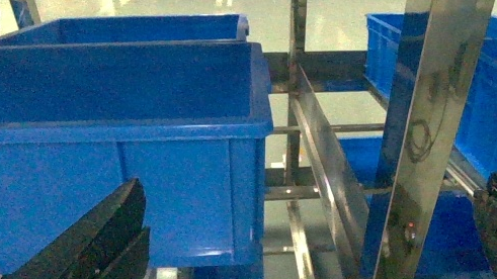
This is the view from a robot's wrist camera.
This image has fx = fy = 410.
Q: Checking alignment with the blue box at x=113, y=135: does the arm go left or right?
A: Left
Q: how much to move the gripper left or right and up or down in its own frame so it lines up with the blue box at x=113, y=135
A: Left 0.150m, down 0.142m
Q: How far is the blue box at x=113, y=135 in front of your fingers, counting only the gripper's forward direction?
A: 0.209m
